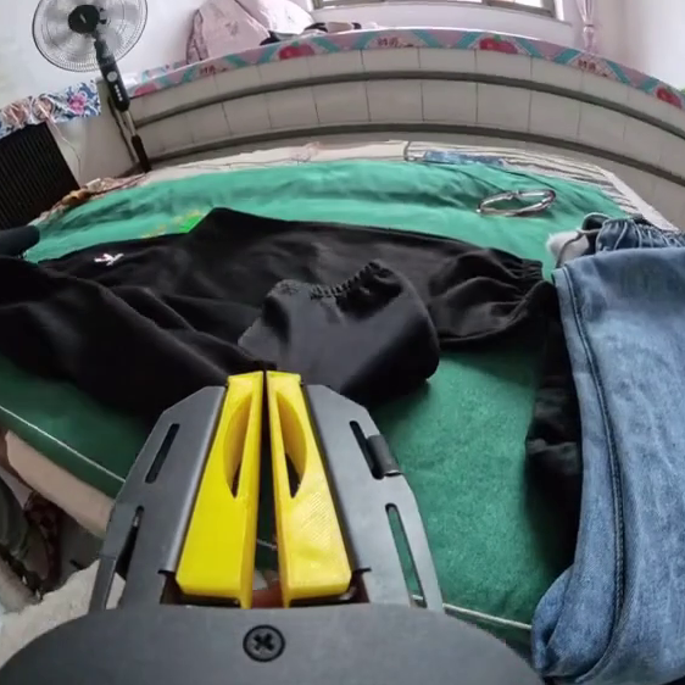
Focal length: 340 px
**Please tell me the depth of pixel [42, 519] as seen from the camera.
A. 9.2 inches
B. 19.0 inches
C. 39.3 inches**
B.

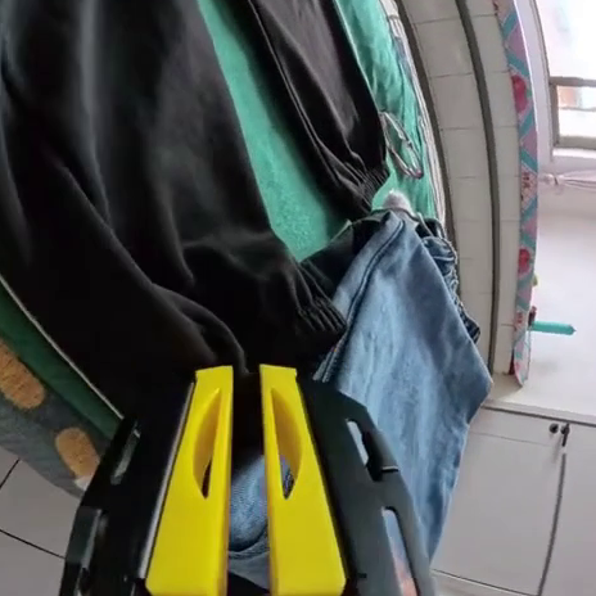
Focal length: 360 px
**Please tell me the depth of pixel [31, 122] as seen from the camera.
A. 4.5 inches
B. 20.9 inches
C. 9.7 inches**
A.

